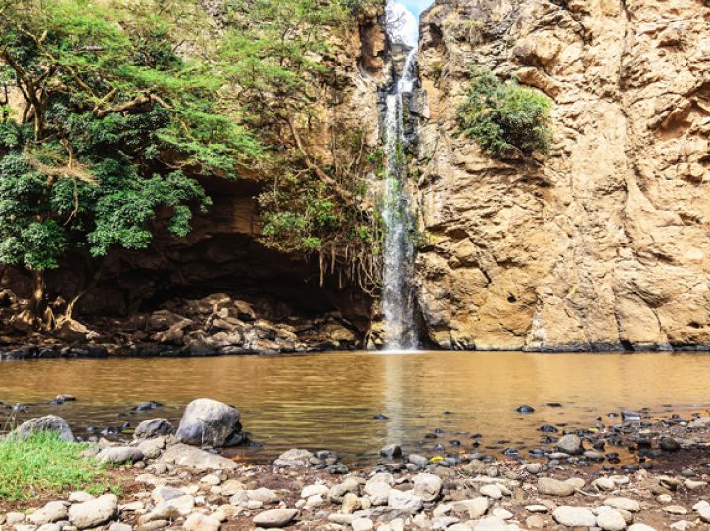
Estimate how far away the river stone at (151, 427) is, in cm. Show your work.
Endpoints: (133, 433), (174, 426)
Real size ≈ 40.6 cm
Size in the image = √((174 − 133)² + (433 − 426)²) = 42 px
Focal length ≈ 570 px
Distance = focal length × real size / size in the image = 570 × 40.6 / 42 = 551.0 cm
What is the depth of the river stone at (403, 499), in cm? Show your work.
Endpoints: (387, 499), (424, 503)
Real size ≈ 23.6 cm
Size in the image = √((424 − 387)² + (503 − 499)²) = 37 px
Distance = focal length × real size / size in the image = 570 × 23.6 / 37 = 363.6 cm
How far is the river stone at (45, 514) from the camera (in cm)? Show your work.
Endpoints: (28, 517), (67, 509)
Real size ≈ 22.6 cm
Size in the image = √((67 − 28)² + (517 − 509)²) = 40 px
Distance = focal length × real size / size in the image = 570 × 22.6 / 40 = 322.1 cm
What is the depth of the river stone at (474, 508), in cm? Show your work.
Endpoints: (453, 511), (490, 503)
Real size ≈ 23.4 cm
Size in the image = √((490 − 453)² + (511 − 503)²) = 38 px
Distance = focal length × real size / size in the image = 570 × 23.4 / 38 = 351.0 cm
